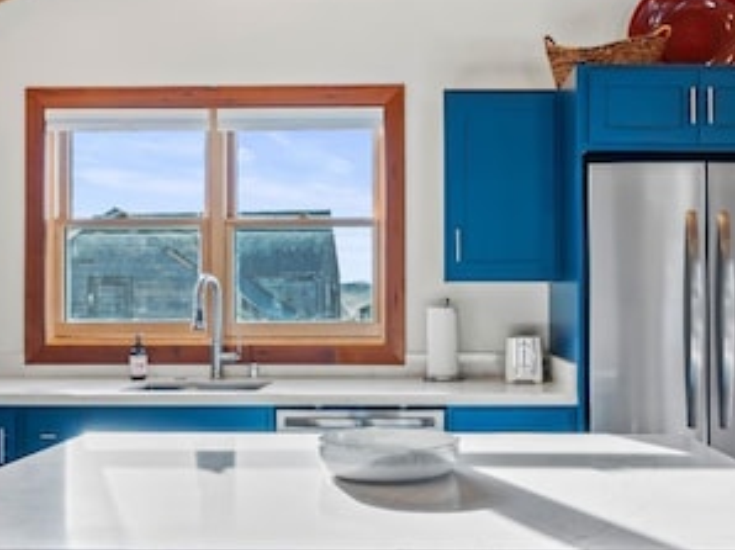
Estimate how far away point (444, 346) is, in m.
4.340
